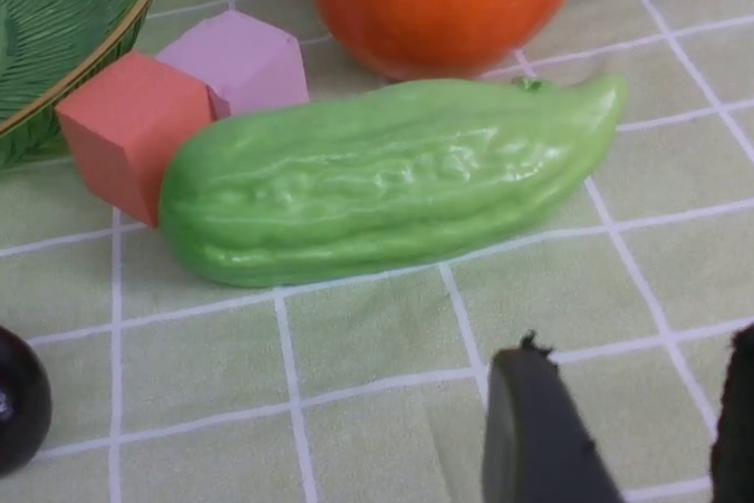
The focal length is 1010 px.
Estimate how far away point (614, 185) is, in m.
0.291
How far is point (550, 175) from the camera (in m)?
0.263
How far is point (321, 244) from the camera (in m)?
0.264
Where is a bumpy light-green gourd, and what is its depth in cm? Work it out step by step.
Pixel: (380, 180)
Opposite edges: (160, 217), (613, 138)
Size in pixels = sqrt((613 - 160)^2 + (217 - 138)^2) = 460 px
Actual size: about 12.1 cm
Distance = focal length * actual size / size in pixels = 1010 * 12.1 / 460 = 26.6 cm
